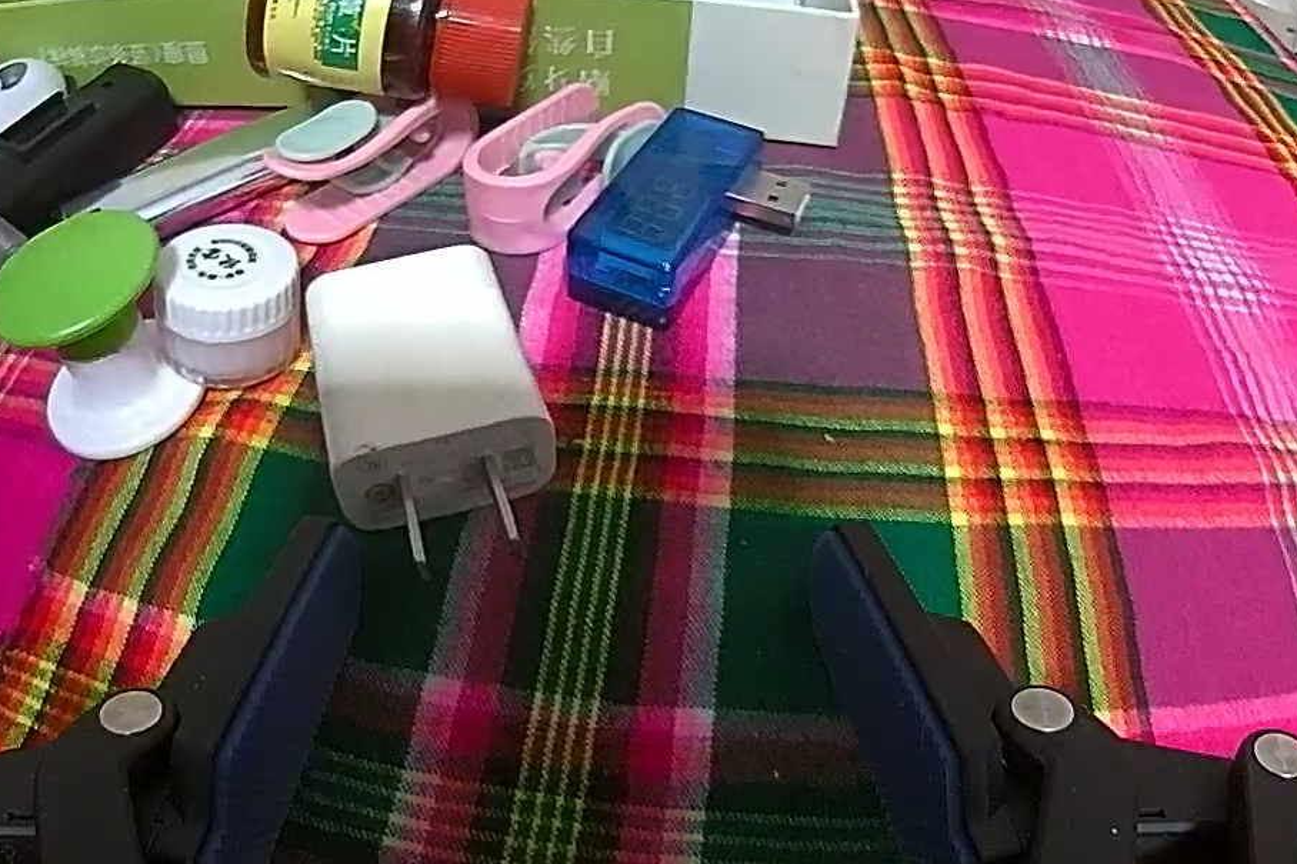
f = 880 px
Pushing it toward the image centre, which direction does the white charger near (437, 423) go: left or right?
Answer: right
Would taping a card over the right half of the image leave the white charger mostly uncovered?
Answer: yes
